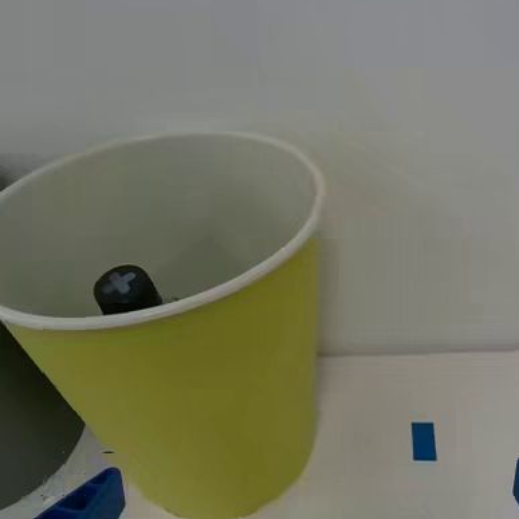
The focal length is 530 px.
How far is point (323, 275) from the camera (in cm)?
46.1
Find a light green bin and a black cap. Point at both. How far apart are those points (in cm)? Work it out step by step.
Light green bin: pixel (201, 365), depth ≈ 26.6 cm
Black cap: pixel (124, 289), depth ≈ 28.1 cm
Offset across the image ≈ 6.0 cm
Depth offset = 28.1 − 26.6 = 1.5 cm
Distance = √(offset across the image² + depth offset²) = √(6.0² + 1.5²) = 6.2 cm
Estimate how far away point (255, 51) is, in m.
0.33
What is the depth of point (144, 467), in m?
0.34
